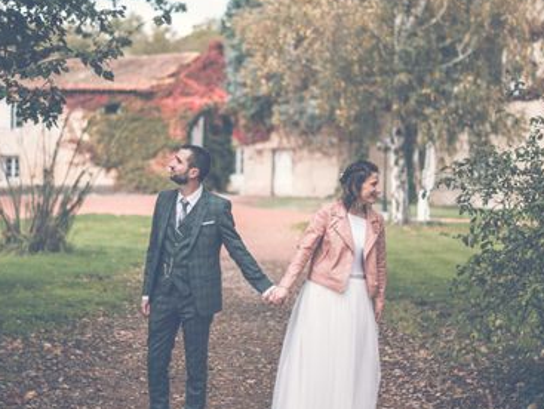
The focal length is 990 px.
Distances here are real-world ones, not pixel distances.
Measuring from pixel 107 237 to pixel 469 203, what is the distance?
14646 millimetres

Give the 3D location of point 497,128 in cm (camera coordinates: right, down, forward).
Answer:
(543, -184, 2418)

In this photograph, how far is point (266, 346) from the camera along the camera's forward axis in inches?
412

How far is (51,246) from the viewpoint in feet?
56.9

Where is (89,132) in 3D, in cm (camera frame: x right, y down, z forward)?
(-727, -287, 3933)

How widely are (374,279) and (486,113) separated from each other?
18150 mm

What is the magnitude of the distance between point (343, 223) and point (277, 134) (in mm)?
34760

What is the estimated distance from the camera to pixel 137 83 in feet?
131

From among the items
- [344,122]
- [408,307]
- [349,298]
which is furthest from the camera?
[344,122]

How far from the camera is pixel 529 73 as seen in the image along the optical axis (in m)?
23.9

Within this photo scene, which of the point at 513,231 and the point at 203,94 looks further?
the point at 203,94

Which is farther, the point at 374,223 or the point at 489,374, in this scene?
the point at 489,374

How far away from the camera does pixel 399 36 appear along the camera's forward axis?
79.9ft

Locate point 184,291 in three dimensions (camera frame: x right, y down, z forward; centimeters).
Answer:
(-58, 58, 658)

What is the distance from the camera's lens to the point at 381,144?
3005 centimetres

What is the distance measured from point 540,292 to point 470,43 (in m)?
19.5

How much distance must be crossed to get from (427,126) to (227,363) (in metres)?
15.2

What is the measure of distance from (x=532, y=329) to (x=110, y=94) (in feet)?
113

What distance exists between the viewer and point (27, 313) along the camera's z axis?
11.4 meters

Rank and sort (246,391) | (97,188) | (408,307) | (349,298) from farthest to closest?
(97,188)
(408,307)
(246,391)
(349,298)

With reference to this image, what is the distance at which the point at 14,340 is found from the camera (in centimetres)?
1023

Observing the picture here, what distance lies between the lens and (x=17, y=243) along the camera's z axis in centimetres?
1718

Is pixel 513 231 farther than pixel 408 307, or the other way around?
pixel 408 307
